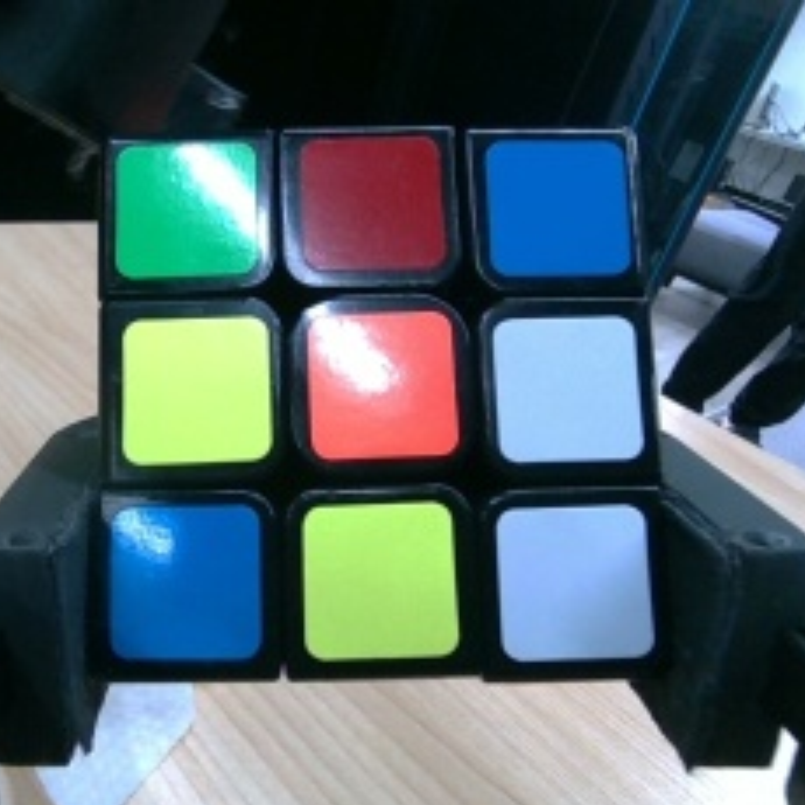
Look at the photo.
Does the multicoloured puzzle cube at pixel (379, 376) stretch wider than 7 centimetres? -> No.
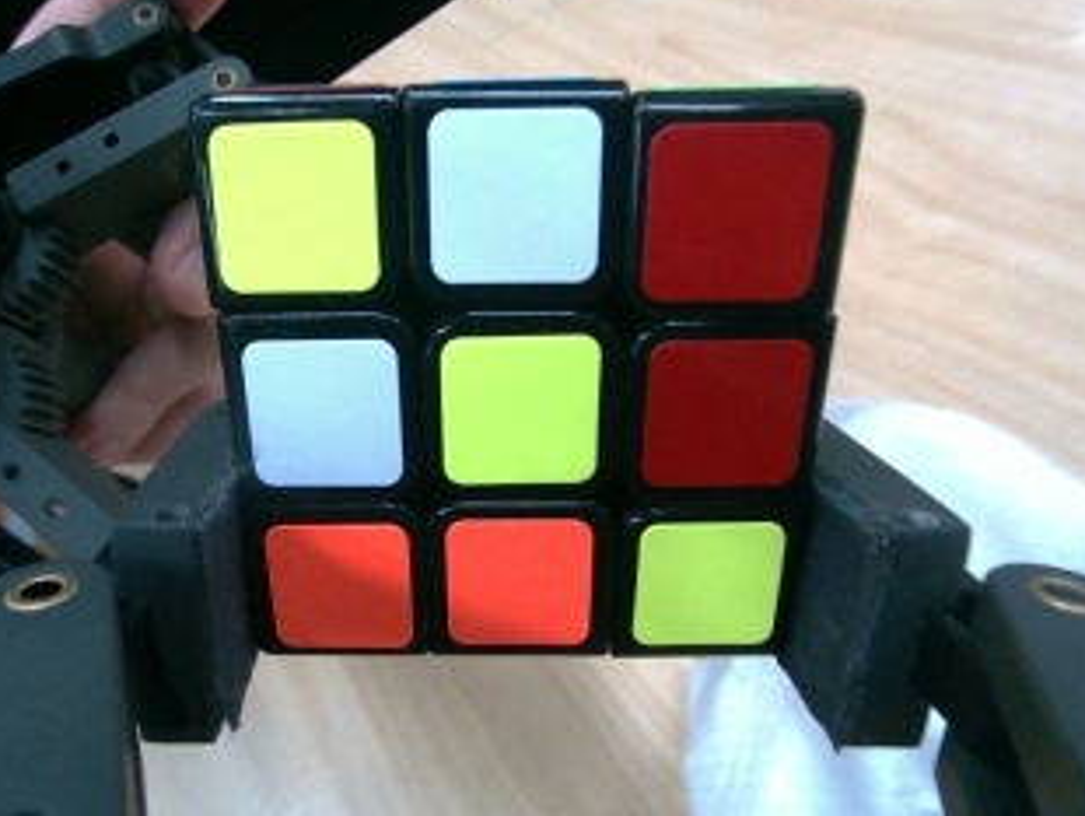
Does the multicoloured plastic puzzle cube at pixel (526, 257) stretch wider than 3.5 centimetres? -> Yes.
